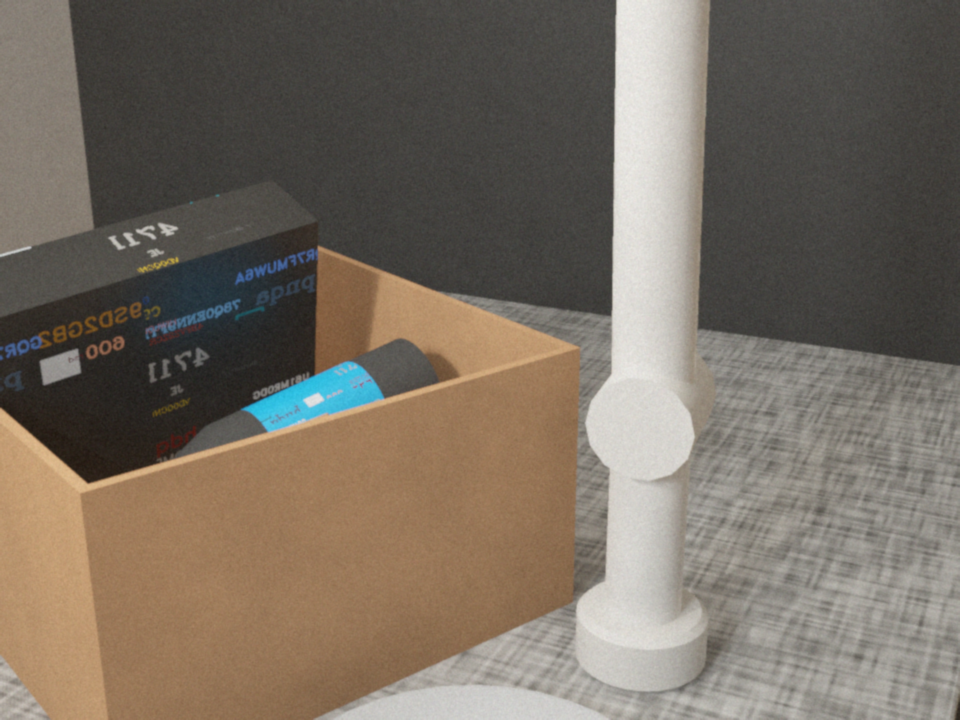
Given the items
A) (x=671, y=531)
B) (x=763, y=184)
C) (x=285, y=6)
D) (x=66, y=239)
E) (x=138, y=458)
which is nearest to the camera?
(x=671, y=531)

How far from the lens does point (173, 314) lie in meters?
0.747

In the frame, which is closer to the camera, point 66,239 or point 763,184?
point 66,239

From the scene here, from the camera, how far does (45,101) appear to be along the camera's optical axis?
3158mm

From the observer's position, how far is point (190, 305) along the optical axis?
2.466 ft

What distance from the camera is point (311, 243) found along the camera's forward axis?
2.577 ft

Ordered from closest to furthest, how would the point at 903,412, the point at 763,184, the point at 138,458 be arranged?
1. the point at 138,458
2. the point at 903,412
3. the point at 763,184

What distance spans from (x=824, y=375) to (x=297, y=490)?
0.671m

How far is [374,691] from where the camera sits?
2.289 feet

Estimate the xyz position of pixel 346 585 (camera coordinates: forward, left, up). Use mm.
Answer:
(663, 71, -119)

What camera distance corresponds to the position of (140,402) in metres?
0.770

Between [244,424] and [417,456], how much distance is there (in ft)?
0.389

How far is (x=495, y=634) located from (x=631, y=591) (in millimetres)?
101

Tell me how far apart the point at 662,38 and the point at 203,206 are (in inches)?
12.84

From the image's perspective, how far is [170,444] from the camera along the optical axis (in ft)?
2.644

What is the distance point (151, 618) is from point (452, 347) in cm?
29.4

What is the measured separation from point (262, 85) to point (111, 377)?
74.0cm

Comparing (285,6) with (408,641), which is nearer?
(408,641)

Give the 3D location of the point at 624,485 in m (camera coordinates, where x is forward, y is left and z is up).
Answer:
(0.672, -0.078, -0.067)

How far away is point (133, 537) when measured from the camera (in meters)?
0.574

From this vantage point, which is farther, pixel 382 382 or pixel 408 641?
pixel 382 382

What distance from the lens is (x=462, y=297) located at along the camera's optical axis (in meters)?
1.378

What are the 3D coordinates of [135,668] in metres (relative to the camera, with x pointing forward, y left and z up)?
(0.594, 0.163, -0.146)
